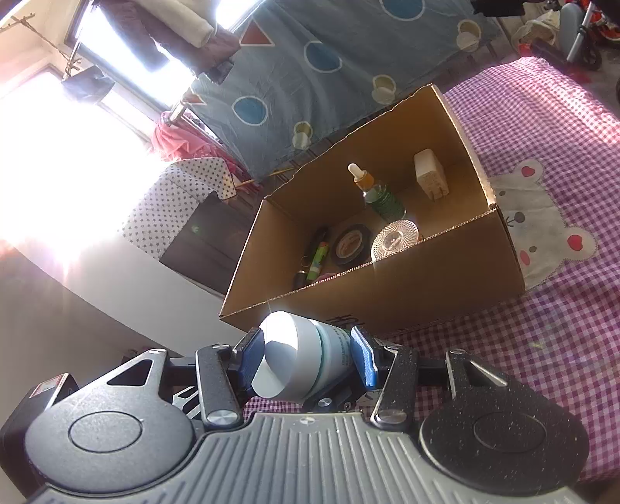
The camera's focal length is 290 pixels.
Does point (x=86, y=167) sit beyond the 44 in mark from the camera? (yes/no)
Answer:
yes
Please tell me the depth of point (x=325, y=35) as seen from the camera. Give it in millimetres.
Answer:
about 1082 mm
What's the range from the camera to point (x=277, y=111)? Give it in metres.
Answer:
about 1.474 m
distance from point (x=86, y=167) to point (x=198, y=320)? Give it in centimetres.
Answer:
about 141.0 cm
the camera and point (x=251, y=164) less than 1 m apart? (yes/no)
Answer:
no
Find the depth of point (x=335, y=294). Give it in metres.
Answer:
about 0.225 m
